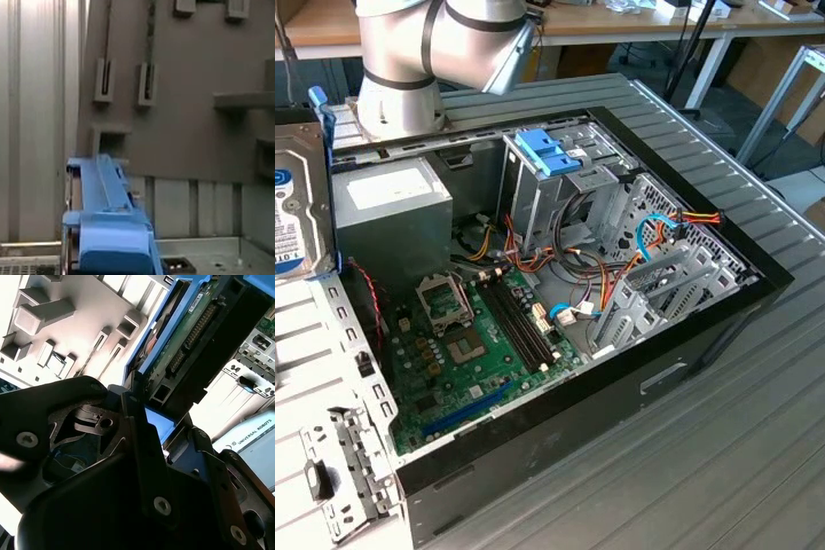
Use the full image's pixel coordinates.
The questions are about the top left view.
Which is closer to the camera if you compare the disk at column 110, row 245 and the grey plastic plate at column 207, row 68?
the disk
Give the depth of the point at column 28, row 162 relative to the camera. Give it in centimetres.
44.6 cm
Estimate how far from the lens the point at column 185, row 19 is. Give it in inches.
18.0 in
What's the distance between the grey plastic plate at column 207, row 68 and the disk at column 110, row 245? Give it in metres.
0.356 m
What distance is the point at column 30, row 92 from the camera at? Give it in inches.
17.4 in
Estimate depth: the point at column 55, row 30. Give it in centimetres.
44.5 cm
